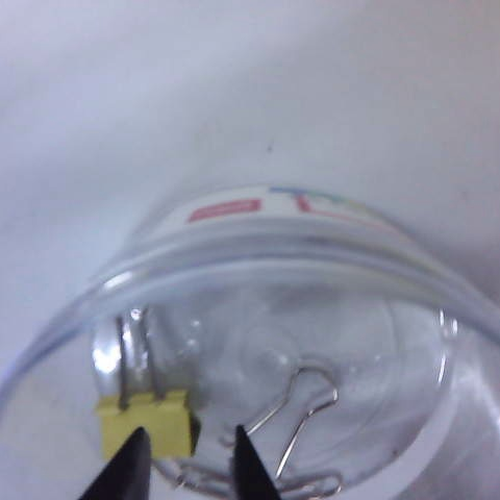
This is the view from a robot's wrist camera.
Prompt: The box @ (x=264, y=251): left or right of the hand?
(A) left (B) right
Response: (B)

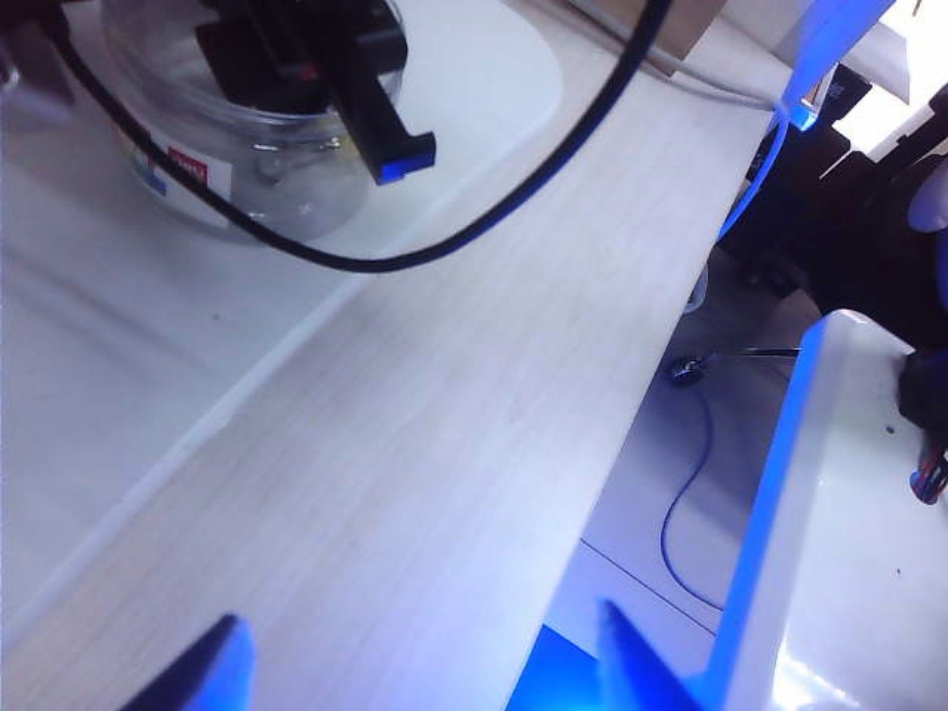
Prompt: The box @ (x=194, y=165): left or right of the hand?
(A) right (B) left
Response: (B)

